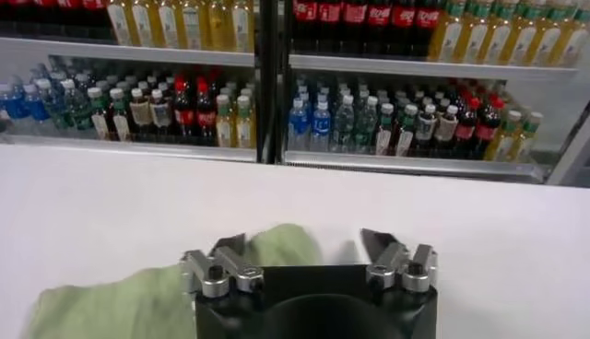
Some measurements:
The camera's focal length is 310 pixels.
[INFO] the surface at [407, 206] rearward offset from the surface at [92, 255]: 6 cm
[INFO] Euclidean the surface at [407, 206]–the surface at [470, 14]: 88 cm
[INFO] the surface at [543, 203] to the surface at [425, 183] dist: 11 cm
